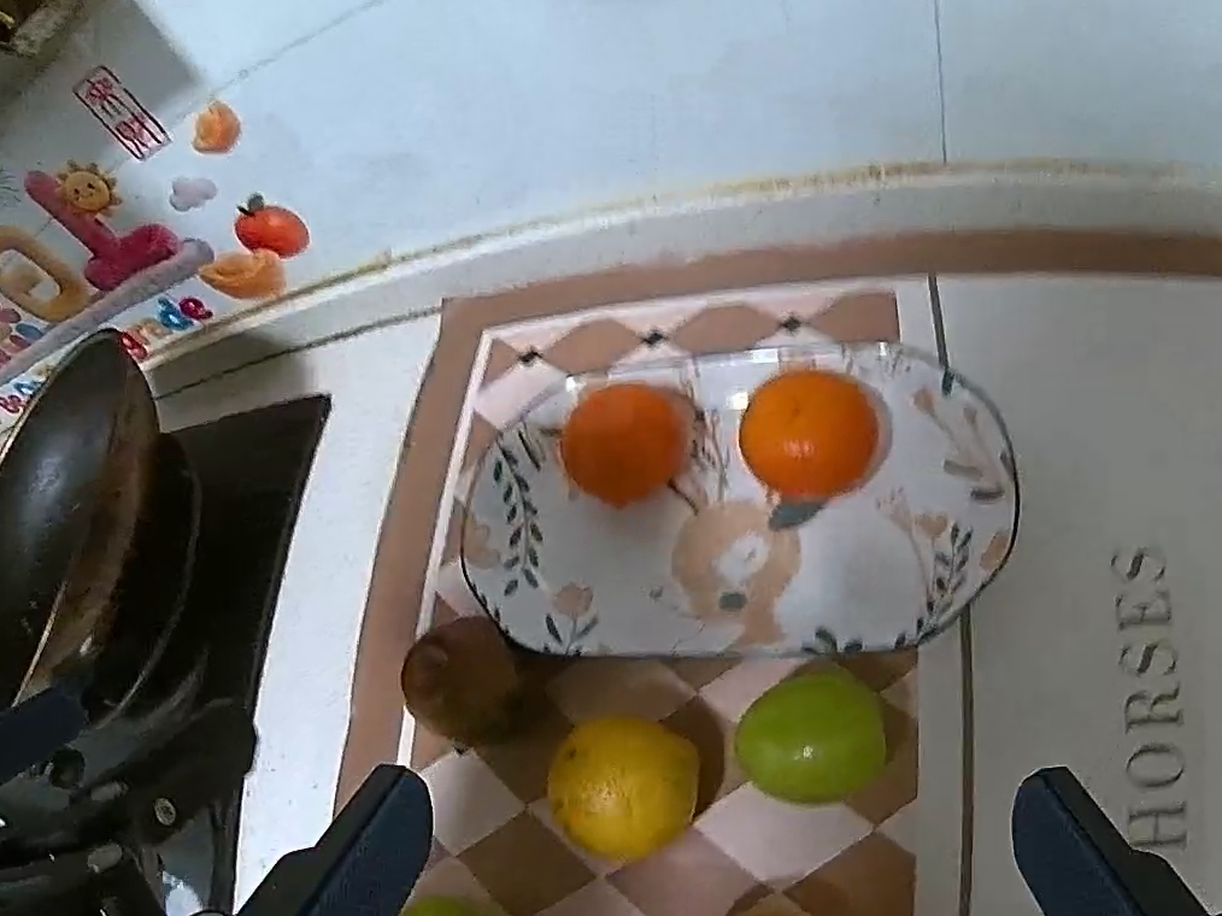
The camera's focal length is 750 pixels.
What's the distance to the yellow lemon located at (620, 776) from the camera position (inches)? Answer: About 11.1 in.
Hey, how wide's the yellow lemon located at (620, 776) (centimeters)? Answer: About 6.0 cm.
